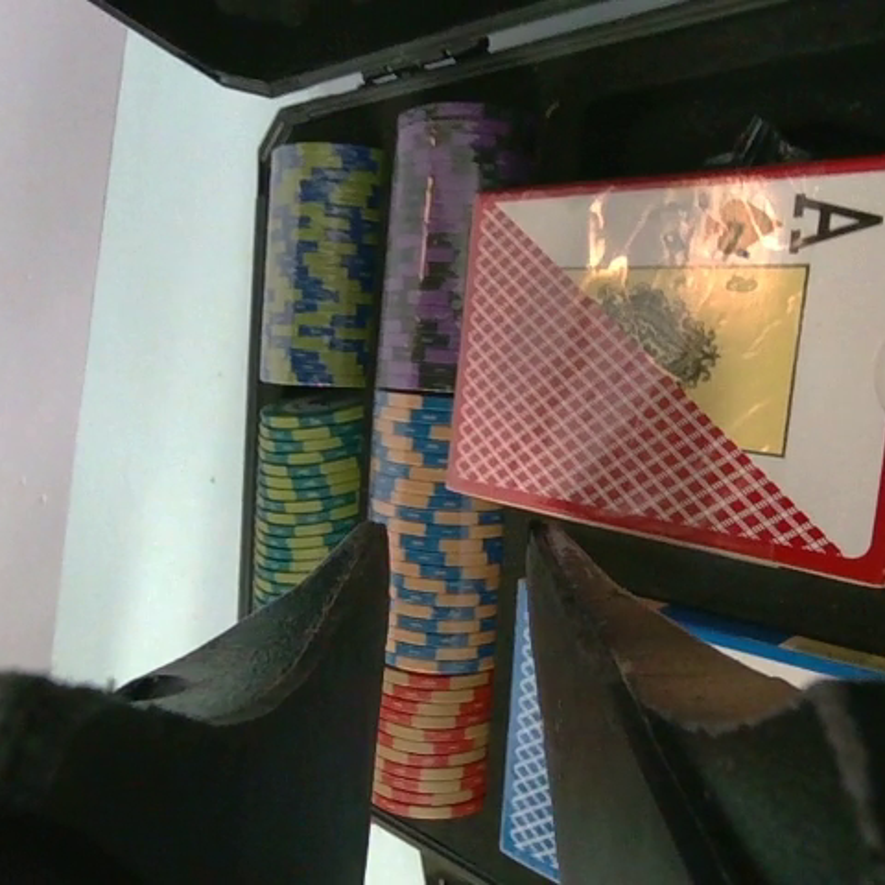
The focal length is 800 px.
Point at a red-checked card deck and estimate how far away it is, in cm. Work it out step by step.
Pixel: (710, 312)
Opposite edges: (679, 541), (727, 174)
Size in the image = √((727 − 679)² + (541 − 174)²) = 370 px
Physical size ≈ 6.4 cm
Distance = focal length × physical size ÷ size in the image = 800 × 6.4 ÷ 370 = 13.8 cm
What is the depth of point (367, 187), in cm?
21.7
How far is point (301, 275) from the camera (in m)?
0.217
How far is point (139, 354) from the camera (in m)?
0.411
